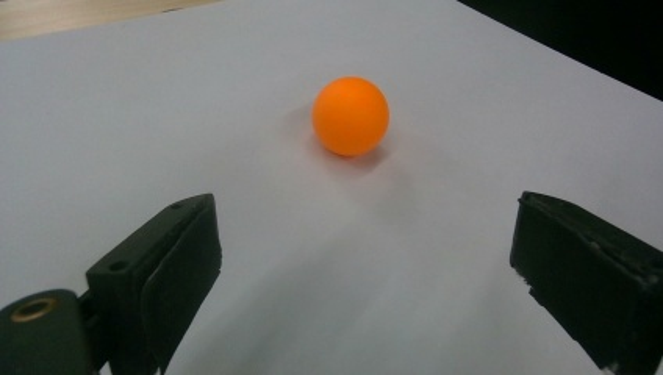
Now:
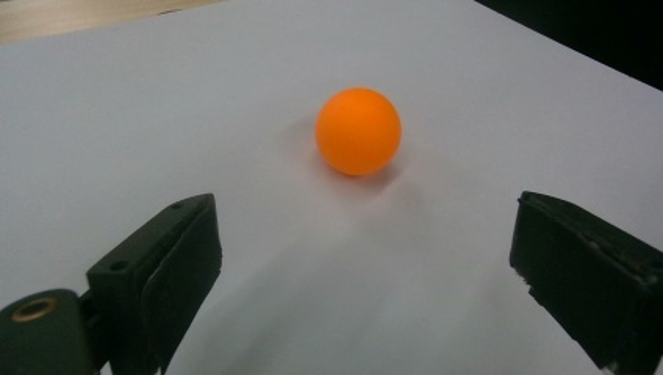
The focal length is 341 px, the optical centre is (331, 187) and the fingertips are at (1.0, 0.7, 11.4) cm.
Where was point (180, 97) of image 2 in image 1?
[183, 89]
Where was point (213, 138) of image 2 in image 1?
[216, 126]
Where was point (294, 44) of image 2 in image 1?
[291, 40]
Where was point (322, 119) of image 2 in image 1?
[318, 106]
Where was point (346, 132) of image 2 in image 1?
[340, 116]
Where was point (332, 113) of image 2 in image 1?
[327, 100]
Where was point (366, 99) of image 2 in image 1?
[358, 87]
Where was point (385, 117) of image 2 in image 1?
[375, 104]
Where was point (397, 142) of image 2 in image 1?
[386, 126]
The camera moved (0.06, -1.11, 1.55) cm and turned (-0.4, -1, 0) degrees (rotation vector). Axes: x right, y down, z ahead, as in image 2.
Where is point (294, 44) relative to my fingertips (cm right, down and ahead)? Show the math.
Match in image 1: (291, 40)
Lens distortion: small
Corrected for the turn = (291, 40) rotated by (0.4, 1, 0) degrees = (297, 37)
Shift in y = 37 - 44 = -7 px, too small to triangulate
Estimated depth ≈ 23.4 cm
Right of the camera = (x - centre x) * depth / focal length = (294 - 331) * 23.4 / 341 = -2.5 cm
Down from the camera = (y - centre y) * depth / focal length = (44 - 187) * 23.4 / 341 = -9.8 cm
Offset = (right, down, depth) - fingertips = (-2.5, -9.8, 23.4) - (1.0, 0.7, 11.4) = (-3.5, -10.5, 12.0) cm
Between the fingers? no
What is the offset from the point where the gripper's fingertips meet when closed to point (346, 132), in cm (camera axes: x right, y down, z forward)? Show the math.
Match in image 1: (340, 116)
Lens distortion: small
Corrected for the turn = (340, 116) rotated by (0.4, 1, 0) degrees = (346, 113)
Shift in y = 113 - 132 = -19 px
Pixels from centre = 113 - 187 = -74 px
Depth = (focal length * move down - pixels from centre * move ahead) / shift = (341 * (-1.11) - (-74) * 1.55) / (-19) = (-378.51 - (-114.7)) / (-19) = -263.81 / (-19) = 13.9 cm
Right of the camera = (x - centre x) * depth / focal length = (346 - 331) * 13.9 / 341 = 0.6 cm
Down from the camera = (y - centre y) * depth / focal length = (132 - 187) * 13.9 / 341 = -2.2 cm
Offset = (right, down, depth) - fingertips = (0.6, -2.2, 13.9) - (1.0, 0.7, 11.4) = (-0.4, -2.9, 2.5) cm
Between the fingers? no
